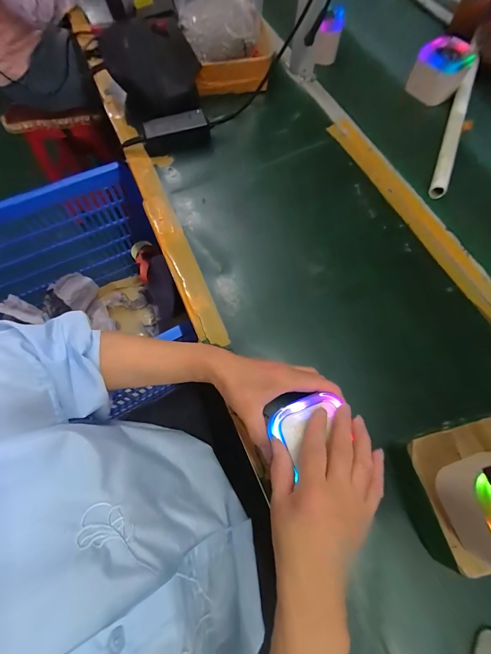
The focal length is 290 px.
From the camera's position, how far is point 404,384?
0.377m

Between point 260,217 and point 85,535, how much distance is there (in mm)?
448

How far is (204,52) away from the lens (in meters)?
0.582

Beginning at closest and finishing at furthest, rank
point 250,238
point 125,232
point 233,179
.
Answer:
point 250,238 → point 233,179 → point 125,232

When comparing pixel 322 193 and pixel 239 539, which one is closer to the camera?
pixel 239 539

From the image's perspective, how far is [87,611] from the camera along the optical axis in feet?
0.580

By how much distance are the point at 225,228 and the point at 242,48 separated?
16.34 inches

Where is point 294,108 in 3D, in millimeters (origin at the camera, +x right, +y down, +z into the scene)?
(99, -445, 584)

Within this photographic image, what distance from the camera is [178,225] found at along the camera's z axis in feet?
1.576

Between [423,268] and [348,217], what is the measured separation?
0.146 m

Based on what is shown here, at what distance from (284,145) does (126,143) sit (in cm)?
30.0

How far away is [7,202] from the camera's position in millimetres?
636

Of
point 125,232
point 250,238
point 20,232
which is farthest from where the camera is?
point 125,232

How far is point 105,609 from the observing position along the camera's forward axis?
18.3 centimetres

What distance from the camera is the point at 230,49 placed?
22.63 inches

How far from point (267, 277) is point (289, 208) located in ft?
0.440

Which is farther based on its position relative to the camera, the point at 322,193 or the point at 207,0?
the point at 207,0

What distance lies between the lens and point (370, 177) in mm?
518

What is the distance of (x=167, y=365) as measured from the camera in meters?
0.348

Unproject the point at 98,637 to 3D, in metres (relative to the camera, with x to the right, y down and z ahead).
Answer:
(-0.089, 0.189, 0.174)

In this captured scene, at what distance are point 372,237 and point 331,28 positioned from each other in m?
0.481

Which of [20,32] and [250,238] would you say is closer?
[250,238]

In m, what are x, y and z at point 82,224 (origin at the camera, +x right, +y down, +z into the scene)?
(-0.427, -0.269, 0.750)
